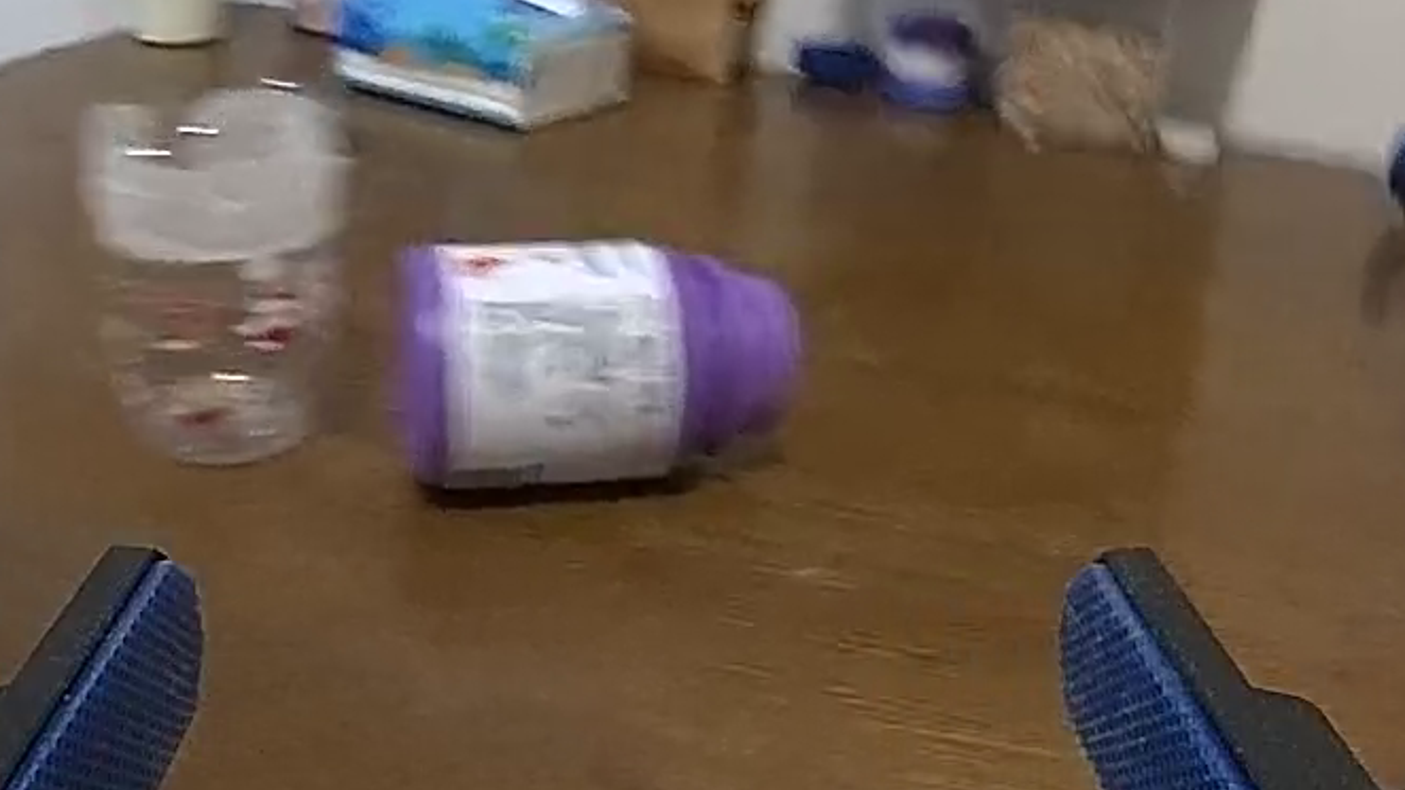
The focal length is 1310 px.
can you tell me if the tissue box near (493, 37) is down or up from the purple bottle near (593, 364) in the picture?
up
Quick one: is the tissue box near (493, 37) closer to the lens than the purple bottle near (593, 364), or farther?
farther
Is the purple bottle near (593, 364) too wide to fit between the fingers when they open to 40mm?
yes
